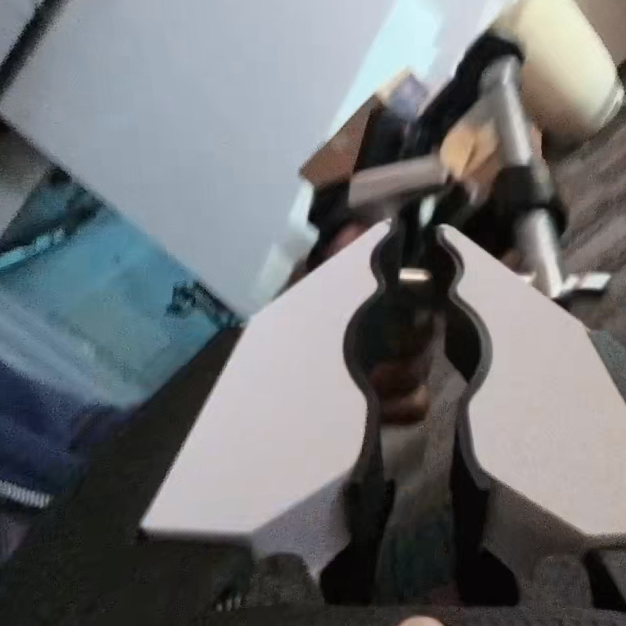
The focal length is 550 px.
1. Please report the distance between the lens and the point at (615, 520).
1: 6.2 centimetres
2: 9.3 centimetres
1
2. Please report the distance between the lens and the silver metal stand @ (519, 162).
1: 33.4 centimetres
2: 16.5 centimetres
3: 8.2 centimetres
2
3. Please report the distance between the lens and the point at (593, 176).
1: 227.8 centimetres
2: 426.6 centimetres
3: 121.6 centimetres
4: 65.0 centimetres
1
